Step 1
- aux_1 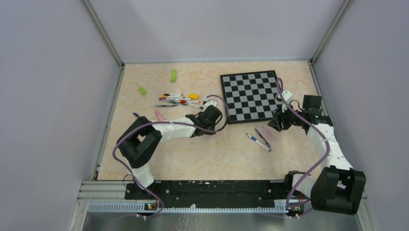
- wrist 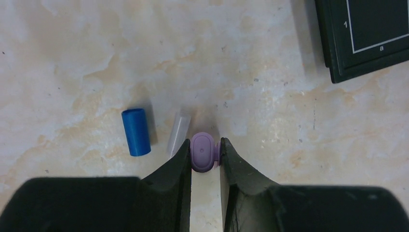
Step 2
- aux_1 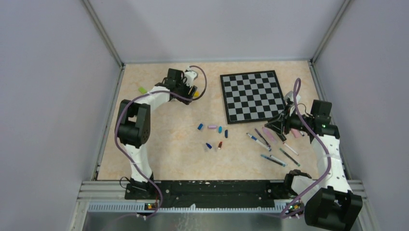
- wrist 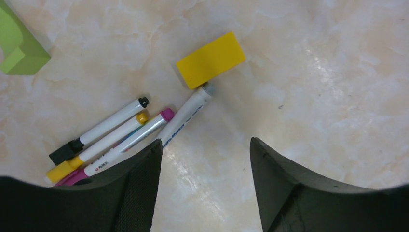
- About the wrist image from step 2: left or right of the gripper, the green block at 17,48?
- Left
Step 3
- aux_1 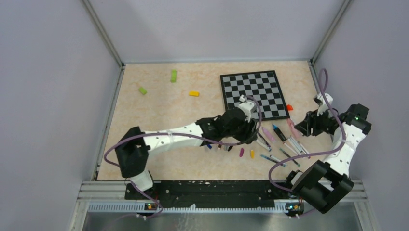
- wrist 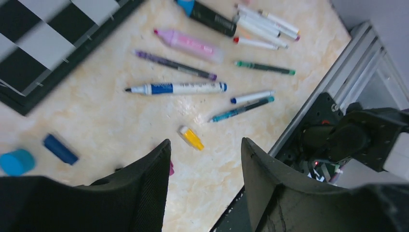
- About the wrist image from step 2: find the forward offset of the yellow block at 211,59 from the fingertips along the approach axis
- 55 mm
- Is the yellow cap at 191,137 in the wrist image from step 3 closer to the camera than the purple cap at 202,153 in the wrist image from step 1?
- No
